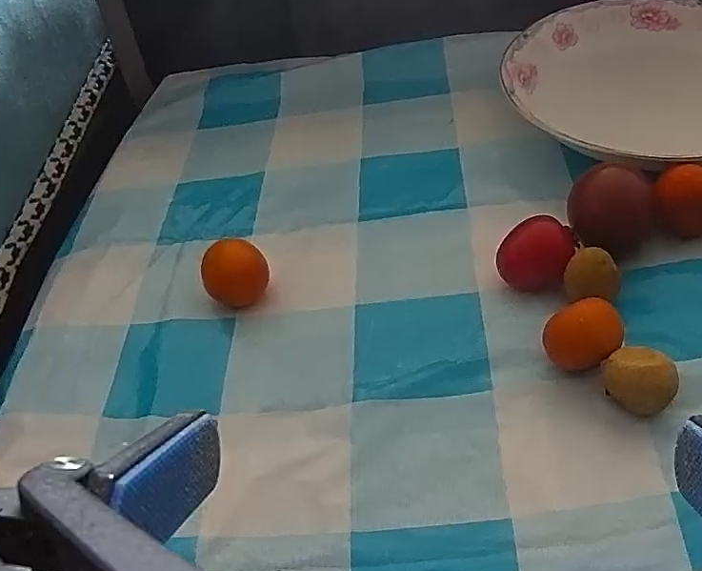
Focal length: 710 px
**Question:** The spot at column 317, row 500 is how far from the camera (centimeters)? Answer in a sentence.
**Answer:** Its depth is about 24.8 cm.

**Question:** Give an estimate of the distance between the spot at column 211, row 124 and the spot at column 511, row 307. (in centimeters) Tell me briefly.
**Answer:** Somewhere around 25.1 cm.

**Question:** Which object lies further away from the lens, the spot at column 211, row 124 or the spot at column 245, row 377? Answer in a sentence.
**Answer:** The spot at column 211, row 124 is the farther one.

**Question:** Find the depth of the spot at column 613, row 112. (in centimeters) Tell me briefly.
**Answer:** Roughly 36.9 cm from the viewpoint.

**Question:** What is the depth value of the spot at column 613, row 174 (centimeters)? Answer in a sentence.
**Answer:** The camera is 29.2 cm from the spot at column 613, row 174.

